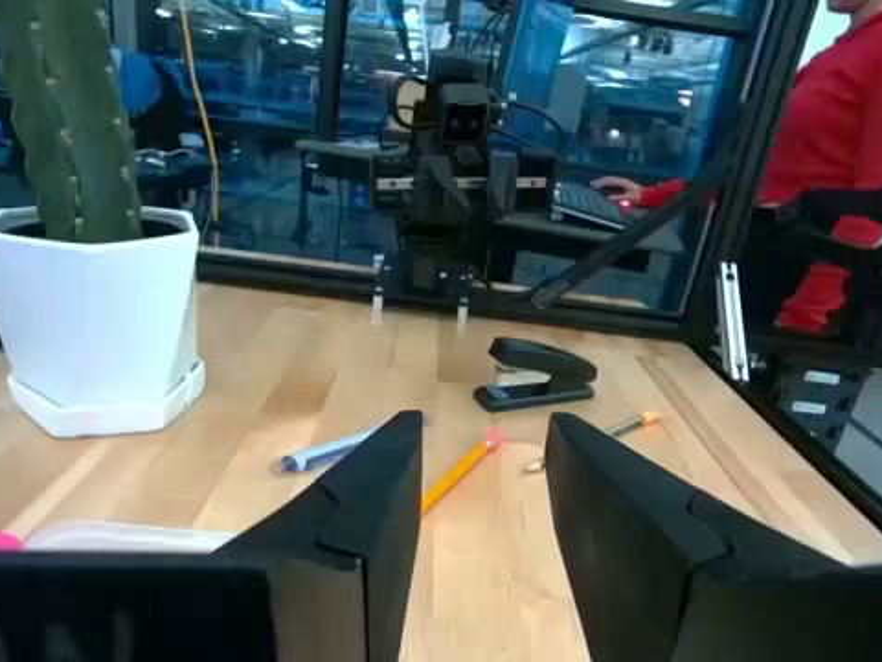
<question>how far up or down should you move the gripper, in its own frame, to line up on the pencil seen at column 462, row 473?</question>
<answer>down 18.1 cm</answer>
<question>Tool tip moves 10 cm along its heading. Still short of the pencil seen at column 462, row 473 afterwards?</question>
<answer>yes</answer>
